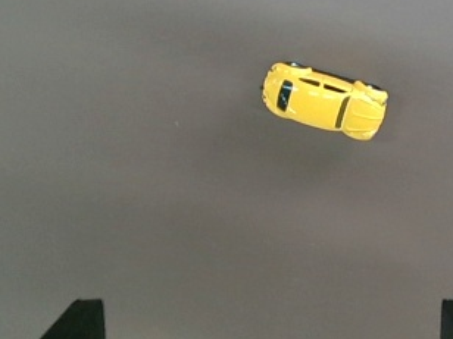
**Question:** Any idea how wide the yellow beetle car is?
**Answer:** 1.8 inches

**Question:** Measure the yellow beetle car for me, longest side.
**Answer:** 4.1 inches

